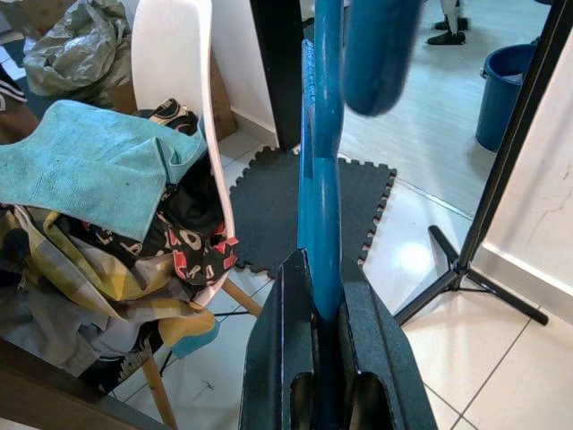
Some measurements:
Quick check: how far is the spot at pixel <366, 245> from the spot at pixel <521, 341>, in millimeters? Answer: 437
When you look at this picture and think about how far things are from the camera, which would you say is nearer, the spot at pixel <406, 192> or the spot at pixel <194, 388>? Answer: spot at pixel <194, 388>
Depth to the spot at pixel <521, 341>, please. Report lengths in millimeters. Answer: 860
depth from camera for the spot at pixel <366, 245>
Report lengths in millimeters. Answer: 1067
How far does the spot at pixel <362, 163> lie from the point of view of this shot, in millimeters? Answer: 1315
